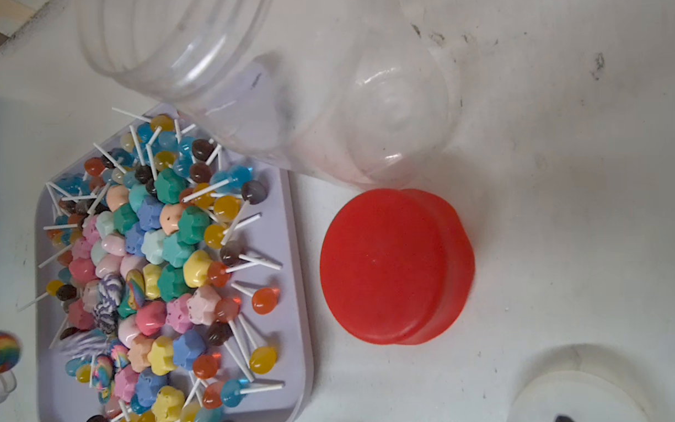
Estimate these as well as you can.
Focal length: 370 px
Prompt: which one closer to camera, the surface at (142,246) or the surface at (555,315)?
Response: surface at (555,315)

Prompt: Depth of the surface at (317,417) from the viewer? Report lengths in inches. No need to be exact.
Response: 8

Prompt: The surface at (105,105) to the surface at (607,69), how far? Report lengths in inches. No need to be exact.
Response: 15

